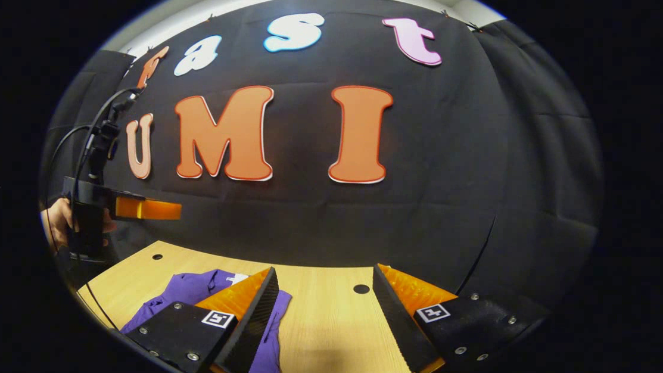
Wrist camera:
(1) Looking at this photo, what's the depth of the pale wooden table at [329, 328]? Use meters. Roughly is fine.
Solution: Roughly 0.35 m
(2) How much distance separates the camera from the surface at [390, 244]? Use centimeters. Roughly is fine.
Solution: Roughly 62 cm
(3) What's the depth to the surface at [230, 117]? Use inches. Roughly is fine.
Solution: Roughly 18 in
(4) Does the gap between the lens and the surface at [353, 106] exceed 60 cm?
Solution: No
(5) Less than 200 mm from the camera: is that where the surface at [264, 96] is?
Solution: No
